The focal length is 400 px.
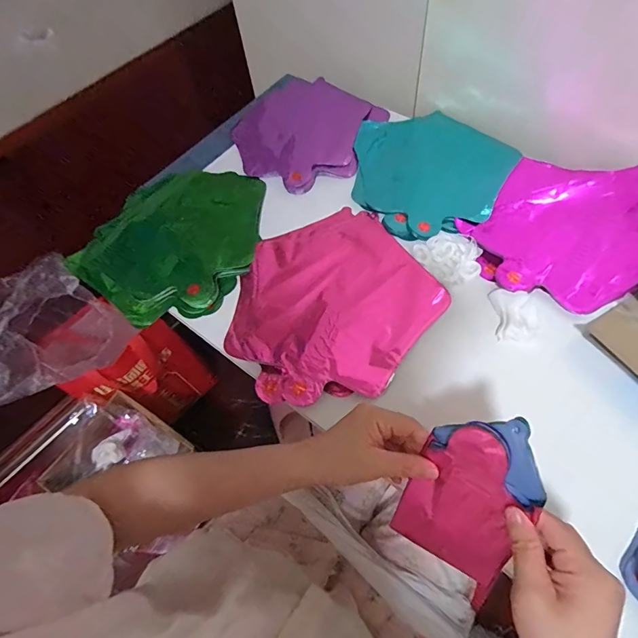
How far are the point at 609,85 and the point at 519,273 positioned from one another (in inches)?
11.24

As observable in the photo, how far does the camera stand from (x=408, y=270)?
49.4 centimetres

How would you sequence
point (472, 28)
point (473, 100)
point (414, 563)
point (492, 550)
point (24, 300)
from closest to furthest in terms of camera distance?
point (492, 550) → point (414, 563) → point (472, 28) → point (473, 100) → point (24, 300)

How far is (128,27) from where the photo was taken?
3.393ft

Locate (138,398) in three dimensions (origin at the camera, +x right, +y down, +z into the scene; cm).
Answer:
(-45.7, 20.2, 101.5)

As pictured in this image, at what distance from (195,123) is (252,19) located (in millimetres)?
276

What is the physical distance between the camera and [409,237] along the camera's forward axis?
20.73 inches

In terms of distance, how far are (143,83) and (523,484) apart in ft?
3.267

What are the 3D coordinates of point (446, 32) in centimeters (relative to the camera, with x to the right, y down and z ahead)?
(18.6, -41.9, 58.5)

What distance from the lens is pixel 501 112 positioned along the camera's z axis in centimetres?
62.0

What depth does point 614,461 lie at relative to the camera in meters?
0.383

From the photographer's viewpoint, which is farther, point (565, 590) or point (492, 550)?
point (492, 550)

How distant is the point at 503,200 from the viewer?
541 millimetres

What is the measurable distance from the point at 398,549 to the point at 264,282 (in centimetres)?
38.5

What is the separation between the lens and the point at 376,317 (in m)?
0.461

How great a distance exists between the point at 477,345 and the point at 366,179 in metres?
0.289

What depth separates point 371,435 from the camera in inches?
13.11

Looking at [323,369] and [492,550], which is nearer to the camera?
[492,550]

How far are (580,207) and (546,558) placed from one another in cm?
44.0

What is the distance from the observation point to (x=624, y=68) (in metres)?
0.495

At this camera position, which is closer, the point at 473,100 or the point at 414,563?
the point at 414,563

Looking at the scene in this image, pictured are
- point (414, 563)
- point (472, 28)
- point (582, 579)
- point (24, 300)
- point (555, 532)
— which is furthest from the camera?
point (24, 300)

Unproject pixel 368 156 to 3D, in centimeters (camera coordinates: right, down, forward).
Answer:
(7.4, -24.5, 60.4)
